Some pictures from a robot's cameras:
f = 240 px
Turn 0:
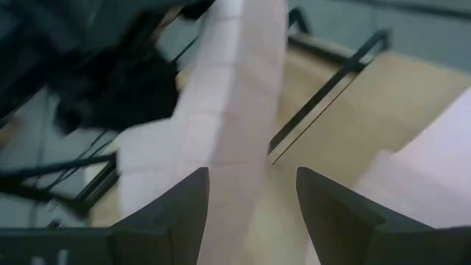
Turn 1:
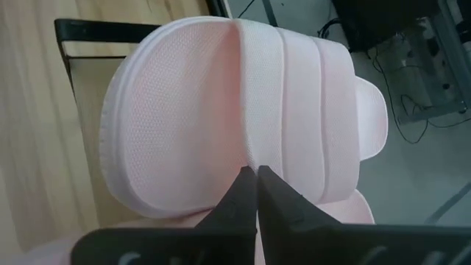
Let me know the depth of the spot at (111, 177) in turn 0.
Around 27.6 inches.
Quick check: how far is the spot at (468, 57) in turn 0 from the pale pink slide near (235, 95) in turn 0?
Around 61.0 inches.
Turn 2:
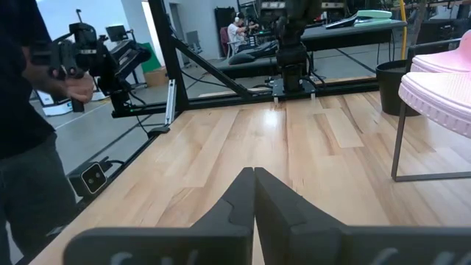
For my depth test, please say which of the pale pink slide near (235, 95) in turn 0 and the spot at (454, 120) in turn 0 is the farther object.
The spot at (454, 120) in turn 0.
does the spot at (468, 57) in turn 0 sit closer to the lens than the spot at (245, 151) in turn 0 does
No.
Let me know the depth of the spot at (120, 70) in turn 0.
Around 5.6 inches.
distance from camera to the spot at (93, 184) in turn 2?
Around 16.3 inches.
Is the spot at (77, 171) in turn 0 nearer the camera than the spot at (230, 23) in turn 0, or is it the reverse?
The spot at (230, 23) in turn 0.
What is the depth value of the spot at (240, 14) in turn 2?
Around 181.4 inches.
